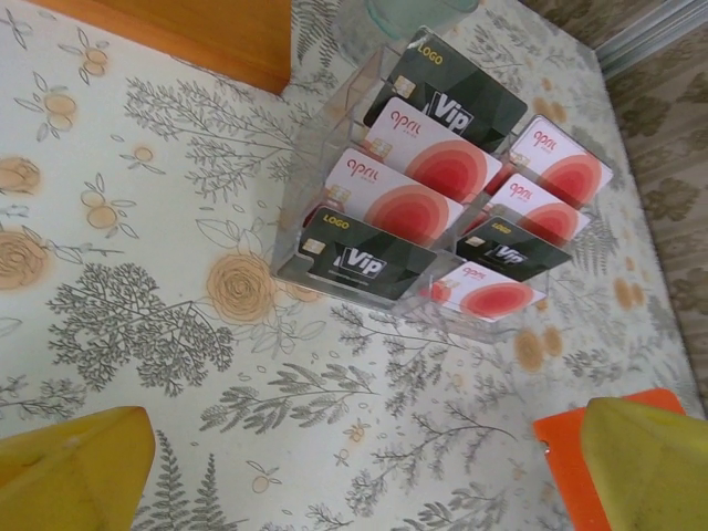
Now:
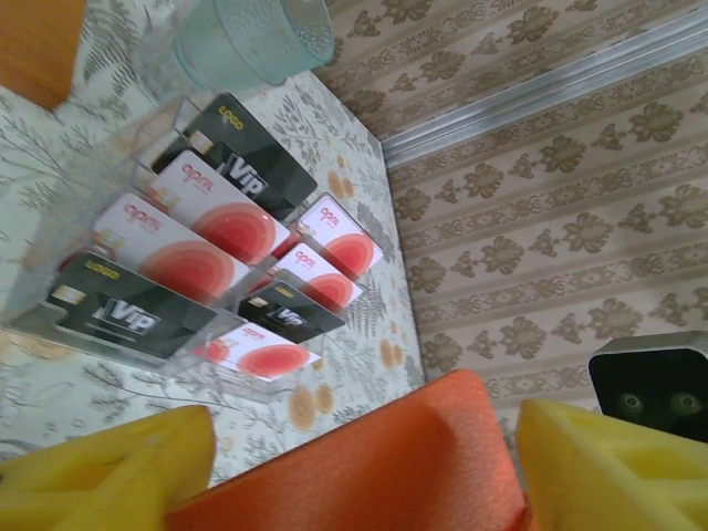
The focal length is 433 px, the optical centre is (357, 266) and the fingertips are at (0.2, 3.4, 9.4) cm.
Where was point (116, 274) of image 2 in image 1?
[347, 225]
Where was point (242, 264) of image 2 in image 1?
[456, 204]
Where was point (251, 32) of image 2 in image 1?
out of view
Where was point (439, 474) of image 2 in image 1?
out of view
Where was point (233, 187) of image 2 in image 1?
[440, 125]
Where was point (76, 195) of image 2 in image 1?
[306, 163]
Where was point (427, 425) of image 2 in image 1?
out of view
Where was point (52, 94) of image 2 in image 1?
[278, 79]
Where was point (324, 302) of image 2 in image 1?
[546, 236]
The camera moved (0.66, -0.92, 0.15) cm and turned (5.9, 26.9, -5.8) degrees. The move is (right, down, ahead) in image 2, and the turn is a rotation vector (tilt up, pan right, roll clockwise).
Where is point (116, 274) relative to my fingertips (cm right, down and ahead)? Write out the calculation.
Match in image 1: (347, 225)
Lens distortion: small
Without the rotation = (347, 225) rotated by (-5.9, -26.9, 5.8) degrees = (128, 256)
Shift in y = 256 - 274 = -18 px
Pixels from centre = 256 - 266 = -10 px
Depth = (focal length * move down - pixels from centre * move ahead) / shift = (433 * (-0.92) - (-10) * 0.15) / (-18) = (-398.36 - (-1.5)) / (-18) = -396.86 / (-18) = 22.0 cm
Right of the camera ≈ -12.4 cm
Down from the camera ≈ 0.4 cm
Offset = (right, down, depth) - fingertips = (-12.4, 0.4, 22.0) - (0.2, 3.4, 9.4) = (-12.6, -3.0, 12.6) cm
Between the fingers? no
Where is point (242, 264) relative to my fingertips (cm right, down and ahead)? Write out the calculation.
Match in image 1: (456, 204)
Lens distortion: small
Without the rotation = (456, 204) rotated by (-5.9, -26.9, 5.8) degrees = (253, 249)
Shift in y = 249 - 264 = -15 px
Pixels from centre = 249 - 266 = -17 px
Depth = (focal length * move down - pixels from centre * move ahead) / shift = (433 * (-0.92) - (-17) * 0.15) / (-15) = (-398.36 - (-2.55)) / (-15) = -395.81 / (-15) = 26.4 cm
Right of the camera = (x - centre x) * depth / focal length = (242 - 357) * 26.4 / 433 = -7.0 cm
Down from the camera = (y - centre y) * depth / focal length = (264 - 266) * 26.4 / 433 = -0.1 cm
Offset = (right, down, depth) - fingertips = (-7.0, -0.1, 26.4) - (0.2, 3.4, 9.4) = (-7.2, -3.5, 17.0) cm
Between the fingers? no
